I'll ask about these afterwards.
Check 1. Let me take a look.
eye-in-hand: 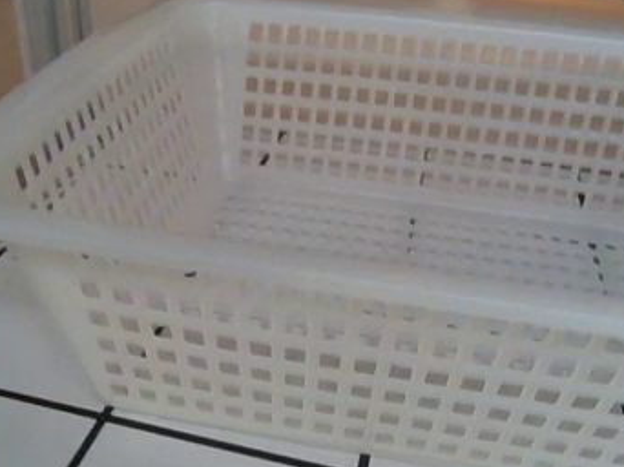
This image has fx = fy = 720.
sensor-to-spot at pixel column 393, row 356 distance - 20.6 centimetres
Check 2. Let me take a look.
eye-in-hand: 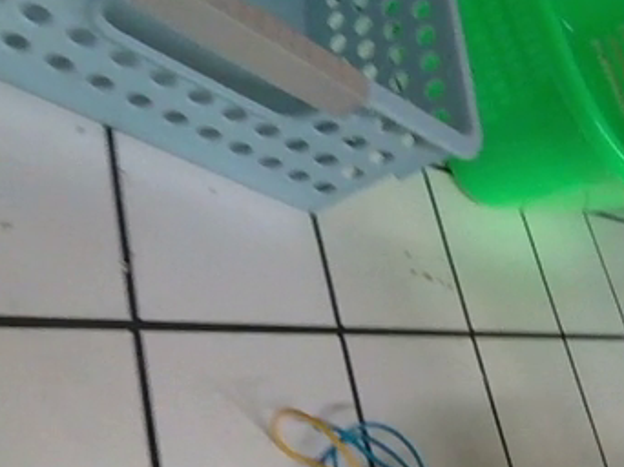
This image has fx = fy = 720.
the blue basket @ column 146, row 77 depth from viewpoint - 23.4 centimetres
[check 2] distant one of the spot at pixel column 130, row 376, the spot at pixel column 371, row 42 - the spot at pixel column 371, row 42
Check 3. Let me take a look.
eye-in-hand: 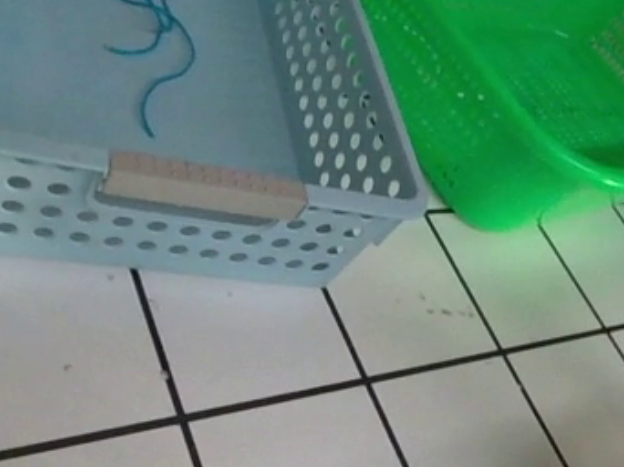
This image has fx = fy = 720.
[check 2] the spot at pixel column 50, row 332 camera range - 21.2 centimetres
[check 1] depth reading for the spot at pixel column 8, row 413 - 26.5 centimetres
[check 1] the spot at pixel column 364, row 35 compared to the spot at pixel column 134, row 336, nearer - the spot at pixel column 134, row 336
